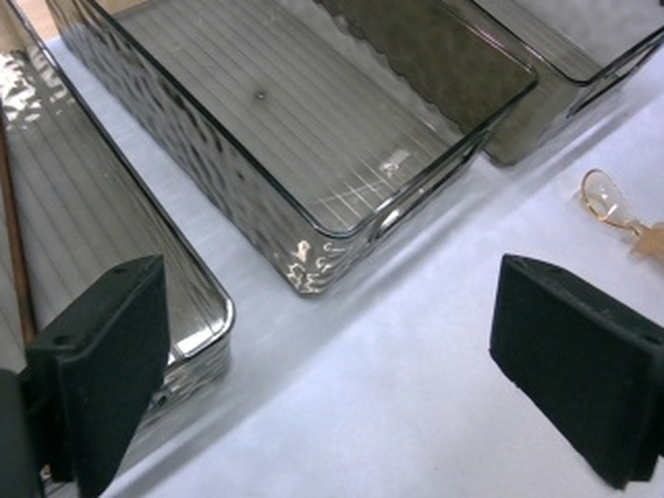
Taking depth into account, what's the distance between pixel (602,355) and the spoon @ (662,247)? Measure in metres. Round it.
About 0.26 metres.
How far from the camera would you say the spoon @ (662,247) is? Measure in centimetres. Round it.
About 29 centimetres.
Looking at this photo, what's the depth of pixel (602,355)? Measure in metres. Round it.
About 0.07 metres.
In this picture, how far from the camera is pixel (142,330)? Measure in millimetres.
About 80 millimetres.
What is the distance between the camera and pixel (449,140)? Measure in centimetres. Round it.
About 31 centimetres.
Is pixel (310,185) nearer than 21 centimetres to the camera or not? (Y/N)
N.
